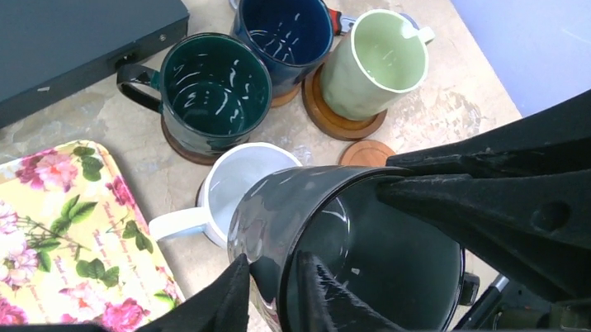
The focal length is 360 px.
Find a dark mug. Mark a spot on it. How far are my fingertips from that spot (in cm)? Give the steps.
Where the fingertips would meet: at (280, 259), depth ≈ 14.8 cm
Dark mug: at (212, 83), depth ≈ 34.1 cm
Forward = object depth - fingertip depth = 34.1 - 14.8 = 19.3 cm
Right of the fingertips ≈ -7.6 cm
Down from the fingertips ≈ -13.6 cm
Distance = √(forward² + right² + down²) = √(19.3² + (-7.6)² + (-13.6)²) = 24.8 cm
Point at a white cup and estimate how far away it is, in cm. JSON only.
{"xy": [256, 159], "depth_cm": 29.5}
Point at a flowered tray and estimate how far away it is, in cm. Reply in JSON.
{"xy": [54, 260], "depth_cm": 30.0}
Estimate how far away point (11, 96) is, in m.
0.271
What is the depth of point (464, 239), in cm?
13.8
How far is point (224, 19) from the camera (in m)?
0.391
